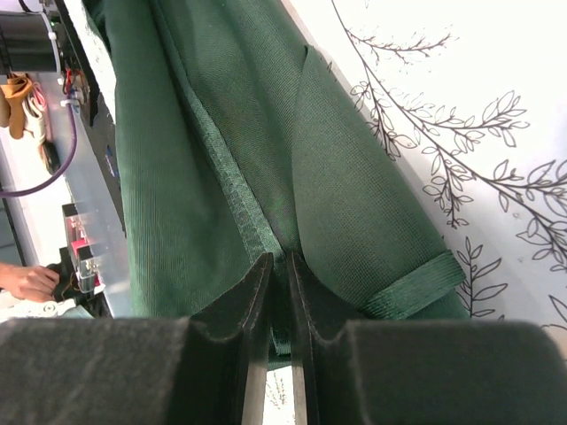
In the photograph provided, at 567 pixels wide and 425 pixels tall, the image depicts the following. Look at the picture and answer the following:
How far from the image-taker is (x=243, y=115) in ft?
0.483

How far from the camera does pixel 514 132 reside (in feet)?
0.254

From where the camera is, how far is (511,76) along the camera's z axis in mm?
75

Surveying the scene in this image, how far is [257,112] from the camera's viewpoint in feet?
0.457

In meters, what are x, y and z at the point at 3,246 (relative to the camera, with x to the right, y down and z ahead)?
(-1.558, 0.168, 1.908)

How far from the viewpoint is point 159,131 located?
16.8 centimetres

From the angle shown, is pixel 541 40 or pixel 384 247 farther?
pixel 384 247

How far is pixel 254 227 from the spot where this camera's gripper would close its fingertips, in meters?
0.019

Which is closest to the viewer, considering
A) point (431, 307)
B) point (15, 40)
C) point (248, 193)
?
point (431, 307)

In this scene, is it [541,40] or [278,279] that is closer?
[541,40]

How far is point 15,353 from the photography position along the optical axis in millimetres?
32

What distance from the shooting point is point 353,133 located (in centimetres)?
10.4

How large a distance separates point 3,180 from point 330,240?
8.367 ft

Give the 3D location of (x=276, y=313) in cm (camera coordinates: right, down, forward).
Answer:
(-0.3, 3.9, 13.8)

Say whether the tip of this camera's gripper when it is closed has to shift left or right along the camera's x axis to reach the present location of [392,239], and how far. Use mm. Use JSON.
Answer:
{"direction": "right", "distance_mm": 32}

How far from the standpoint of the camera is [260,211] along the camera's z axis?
152 mm

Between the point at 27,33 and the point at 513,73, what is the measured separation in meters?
0.472

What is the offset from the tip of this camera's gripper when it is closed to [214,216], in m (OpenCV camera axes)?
(-0.032, -0.019, 0.019)

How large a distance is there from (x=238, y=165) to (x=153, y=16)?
0.106 m

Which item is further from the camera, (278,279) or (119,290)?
(119,290)

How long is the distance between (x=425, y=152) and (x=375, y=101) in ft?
0.073

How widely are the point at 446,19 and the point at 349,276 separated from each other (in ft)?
0.241

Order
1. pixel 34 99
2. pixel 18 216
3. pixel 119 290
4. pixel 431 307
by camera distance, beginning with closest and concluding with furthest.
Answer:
pixel 431 307, pixel 119 290, pixel 34 99, pixel 18 216

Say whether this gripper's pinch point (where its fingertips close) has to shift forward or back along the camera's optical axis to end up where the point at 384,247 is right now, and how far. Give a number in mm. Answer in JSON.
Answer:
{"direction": "back", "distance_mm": 49}

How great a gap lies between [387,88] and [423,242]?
4.5 centimetres

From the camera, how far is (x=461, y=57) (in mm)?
82

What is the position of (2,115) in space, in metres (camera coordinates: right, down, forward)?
(-0.633, -0.227, 0.774)
